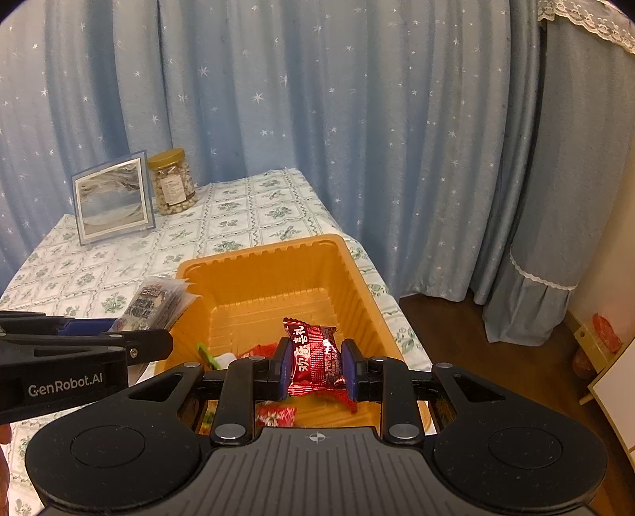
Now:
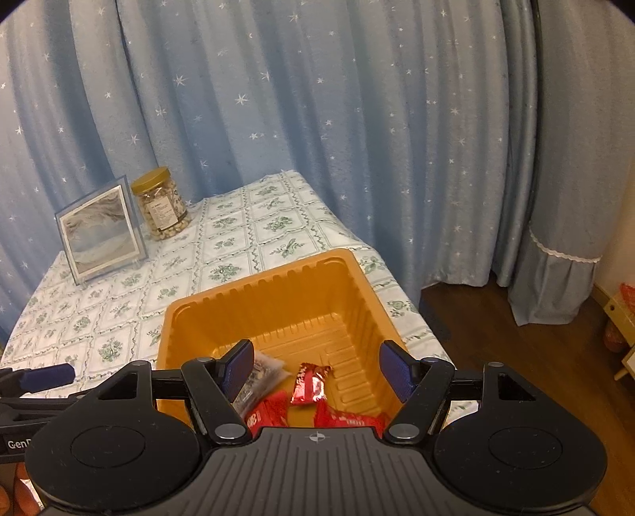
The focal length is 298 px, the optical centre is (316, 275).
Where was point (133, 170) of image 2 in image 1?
[149, 148]
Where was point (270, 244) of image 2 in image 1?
[270, 228]
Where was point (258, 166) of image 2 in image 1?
[264, 160]
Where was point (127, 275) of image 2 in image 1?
[134, 241]
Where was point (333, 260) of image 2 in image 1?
[326, 242]
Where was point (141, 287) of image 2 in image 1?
[147, 252]
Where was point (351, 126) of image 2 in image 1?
[354, 136]
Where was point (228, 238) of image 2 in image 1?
[232, 219]
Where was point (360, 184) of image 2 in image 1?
[354, 190]
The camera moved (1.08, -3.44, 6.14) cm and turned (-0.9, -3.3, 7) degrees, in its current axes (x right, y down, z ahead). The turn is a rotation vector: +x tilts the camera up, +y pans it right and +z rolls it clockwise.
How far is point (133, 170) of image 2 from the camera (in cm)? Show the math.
Match in image 1: (149, 148)
Lens distortion: too large to triangulate
Estimated depth ≈ 60.7 cm
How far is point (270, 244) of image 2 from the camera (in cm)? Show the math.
Match in image 1: (270, 228)
Lens distortion: small
Corrected for the turn = (270, 228) rotated by (0.9, 3.3, -7) degrees = (282, 228)
Parallax in y = 228 - 244 = -16 px
Pixels from centre = 228 - 275 = -47 px
Depth = (focal length · move down - pixels from centre · move ahead) / parallax = (298 · (-3.44) - (-47) · 6.14) / (-16) = (-1025.12 - (-288.58)) / (-16) = -736.54 / (-16) = 46.0 cm
